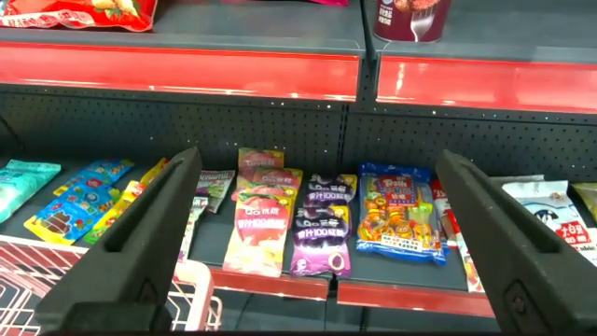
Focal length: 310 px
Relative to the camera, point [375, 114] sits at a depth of 63.5 cm.
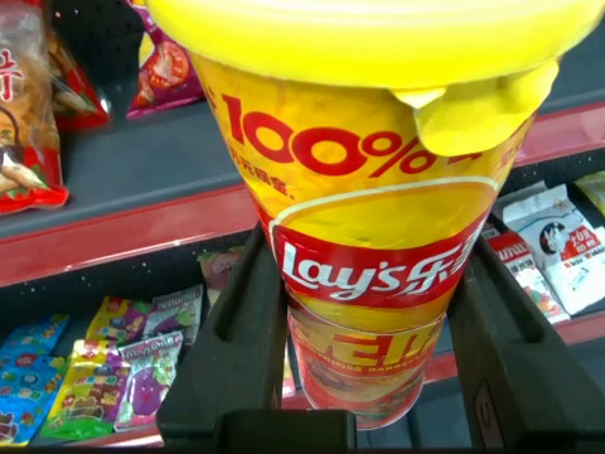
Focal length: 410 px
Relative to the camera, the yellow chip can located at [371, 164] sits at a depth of 5.5 cm.
